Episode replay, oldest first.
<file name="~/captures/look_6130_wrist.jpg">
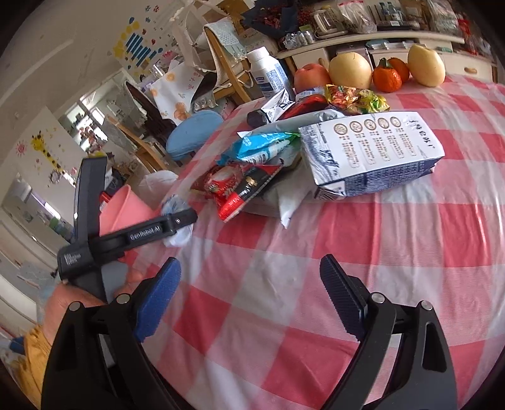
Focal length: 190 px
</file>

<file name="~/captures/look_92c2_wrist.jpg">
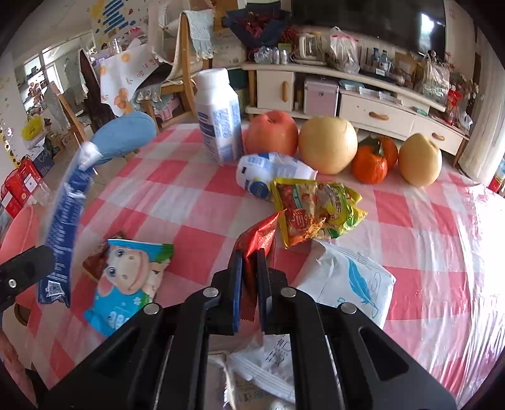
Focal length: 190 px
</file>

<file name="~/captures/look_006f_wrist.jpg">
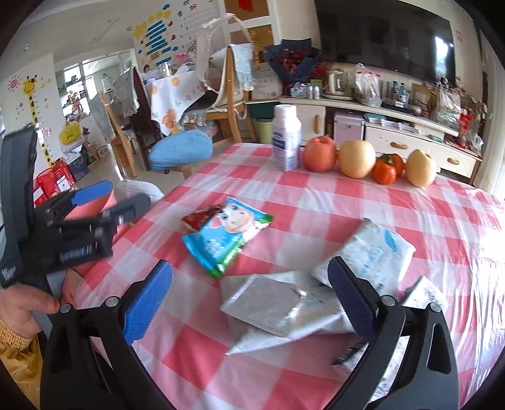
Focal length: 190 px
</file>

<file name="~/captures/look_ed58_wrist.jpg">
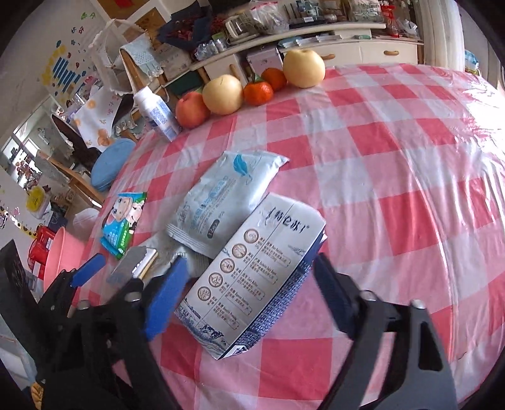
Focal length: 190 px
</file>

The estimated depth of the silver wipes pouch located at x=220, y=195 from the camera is 0.197 m.
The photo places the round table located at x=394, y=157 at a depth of 0.164 m.
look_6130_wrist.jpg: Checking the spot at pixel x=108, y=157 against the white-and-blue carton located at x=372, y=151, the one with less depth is the white-and-blue carton located at x=372, y=151.
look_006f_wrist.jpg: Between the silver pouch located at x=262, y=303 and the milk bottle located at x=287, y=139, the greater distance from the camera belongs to the milk bottle.
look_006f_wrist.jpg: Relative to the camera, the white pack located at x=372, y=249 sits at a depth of 0.193 m.
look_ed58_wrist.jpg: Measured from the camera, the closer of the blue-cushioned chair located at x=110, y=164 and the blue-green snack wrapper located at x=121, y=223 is the blue-green snack wrapper.
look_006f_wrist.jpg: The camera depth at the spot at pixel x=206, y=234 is 0.236 m.
